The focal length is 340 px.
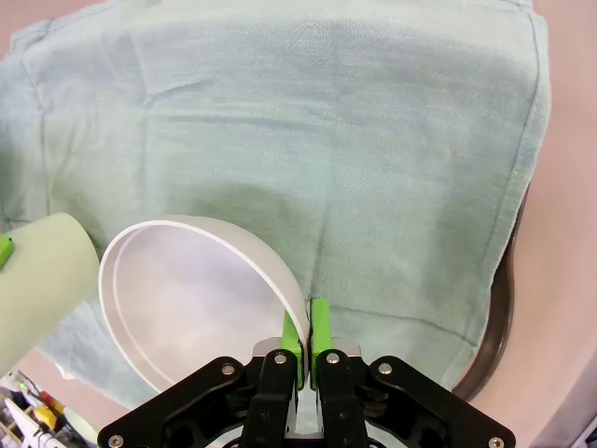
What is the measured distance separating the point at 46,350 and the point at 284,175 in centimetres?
32.1

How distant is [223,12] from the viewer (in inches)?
5.67

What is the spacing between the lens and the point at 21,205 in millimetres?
235

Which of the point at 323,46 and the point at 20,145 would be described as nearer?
the point at 323,46

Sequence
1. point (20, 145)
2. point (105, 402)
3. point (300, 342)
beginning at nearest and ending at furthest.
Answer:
1. point (300, 342)
2. point (20, 145)
3. point (105, 402)

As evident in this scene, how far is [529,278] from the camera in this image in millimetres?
163

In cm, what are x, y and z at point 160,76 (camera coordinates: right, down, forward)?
(-8.2, -8.9, 17.0)

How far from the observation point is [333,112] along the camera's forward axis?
158 mm

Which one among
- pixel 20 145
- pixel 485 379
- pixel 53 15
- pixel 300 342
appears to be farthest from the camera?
pixel 20 145

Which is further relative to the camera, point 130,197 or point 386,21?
point 130,197

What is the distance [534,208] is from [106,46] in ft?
0.846

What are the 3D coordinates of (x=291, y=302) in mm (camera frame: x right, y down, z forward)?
(-4, 27, 124)

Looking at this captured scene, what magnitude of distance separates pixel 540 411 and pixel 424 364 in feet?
0.405

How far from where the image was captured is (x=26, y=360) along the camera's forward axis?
35.2 cm

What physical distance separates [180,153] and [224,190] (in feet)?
0.114

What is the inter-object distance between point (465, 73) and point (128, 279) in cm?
19.0

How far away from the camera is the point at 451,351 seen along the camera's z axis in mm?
172

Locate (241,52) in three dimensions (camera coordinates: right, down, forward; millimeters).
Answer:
(-30, -87, 149)

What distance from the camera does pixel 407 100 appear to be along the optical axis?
14.7 cm

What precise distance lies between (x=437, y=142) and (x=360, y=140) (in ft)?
0.123

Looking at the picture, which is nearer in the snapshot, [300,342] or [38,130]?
[300,342]

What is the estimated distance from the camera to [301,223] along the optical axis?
0.177 meters

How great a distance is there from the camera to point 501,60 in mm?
118
